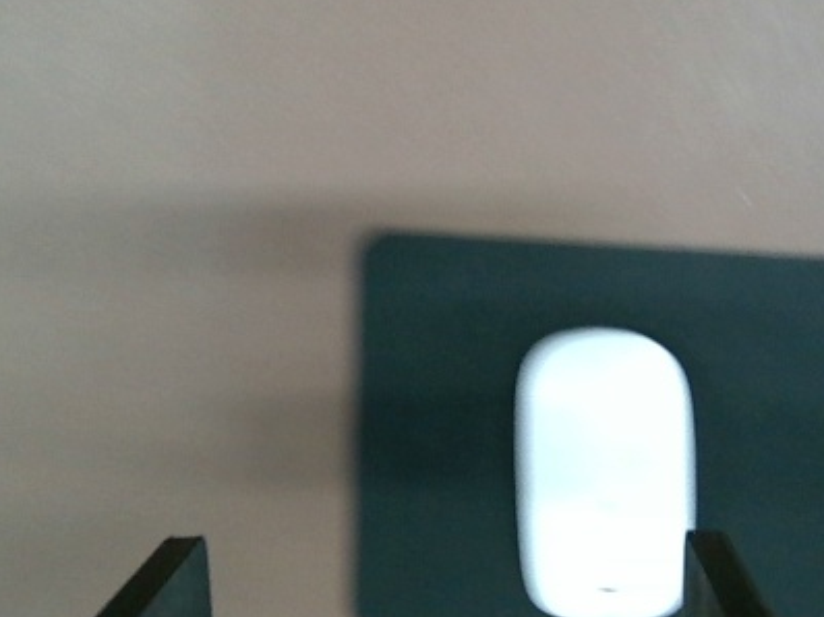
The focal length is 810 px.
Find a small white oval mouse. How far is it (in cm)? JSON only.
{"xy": [603, 471], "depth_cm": 27.7}
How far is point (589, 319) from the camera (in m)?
0.29
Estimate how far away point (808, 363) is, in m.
0.29
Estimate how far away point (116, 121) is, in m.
0.30
